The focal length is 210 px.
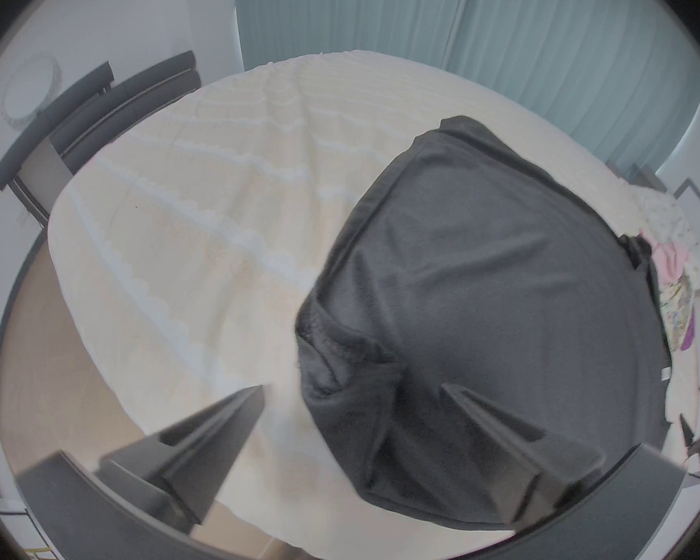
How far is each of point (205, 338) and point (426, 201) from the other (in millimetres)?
189

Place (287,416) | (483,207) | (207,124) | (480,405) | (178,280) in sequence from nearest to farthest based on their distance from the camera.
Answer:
(480,405) → (287,416) → (178,280) → (483,207) → (207,124)

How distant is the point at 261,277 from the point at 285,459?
0.103 m

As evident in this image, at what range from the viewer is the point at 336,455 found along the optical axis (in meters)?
0.081

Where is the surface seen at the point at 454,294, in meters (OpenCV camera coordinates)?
(0.065, 0.009, 0.123)

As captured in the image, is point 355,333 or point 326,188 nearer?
point 355,333

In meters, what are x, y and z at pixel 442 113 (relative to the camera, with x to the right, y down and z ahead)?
(0.163, -0.297, 0.294)

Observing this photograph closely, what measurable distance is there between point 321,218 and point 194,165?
170 mm

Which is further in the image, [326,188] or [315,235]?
[326,188]

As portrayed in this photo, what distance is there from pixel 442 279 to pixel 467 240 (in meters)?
0.048

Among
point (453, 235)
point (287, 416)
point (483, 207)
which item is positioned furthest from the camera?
point (483, 207)

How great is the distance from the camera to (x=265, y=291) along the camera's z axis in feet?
0.398

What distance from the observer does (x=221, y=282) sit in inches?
4.76

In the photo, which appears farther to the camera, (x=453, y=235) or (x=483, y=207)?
(x=483, y=207)

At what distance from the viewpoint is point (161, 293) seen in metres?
0.114

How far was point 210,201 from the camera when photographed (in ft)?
0.505

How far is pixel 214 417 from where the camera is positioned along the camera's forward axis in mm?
60

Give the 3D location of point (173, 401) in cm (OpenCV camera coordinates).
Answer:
(-10.1, 6.9, 8.6)

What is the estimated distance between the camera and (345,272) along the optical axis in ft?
0.409

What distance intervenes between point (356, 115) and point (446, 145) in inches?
5.21

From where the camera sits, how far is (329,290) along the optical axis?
11.8 centimetres

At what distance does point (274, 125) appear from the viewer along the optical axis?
0.217m

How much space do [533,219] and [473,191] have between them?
0.077 metres
